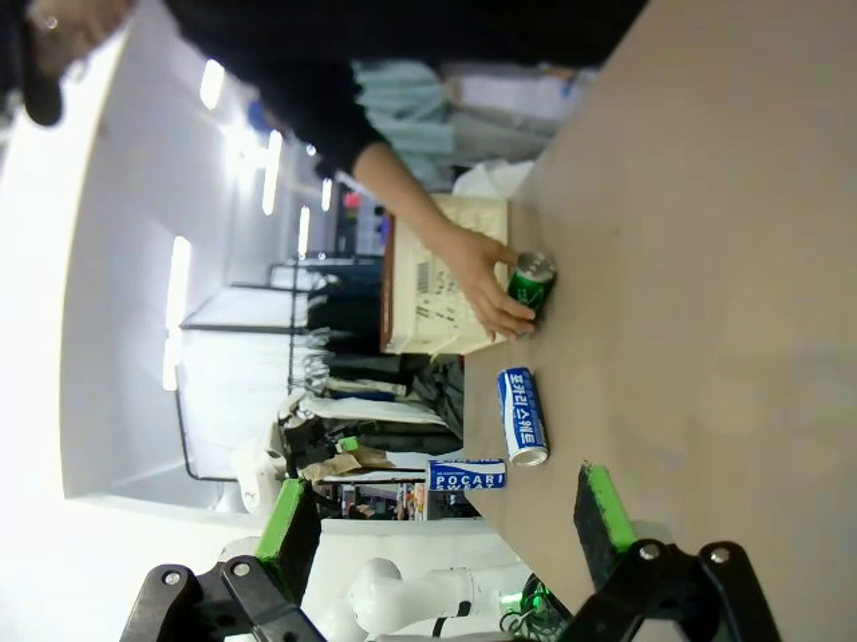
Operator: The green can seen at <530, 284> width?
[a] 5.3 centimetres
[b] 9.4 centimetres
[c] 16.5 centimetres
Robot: a
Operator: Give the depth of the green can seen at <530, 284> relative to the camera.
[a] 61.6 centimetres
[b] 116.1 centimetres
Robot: a
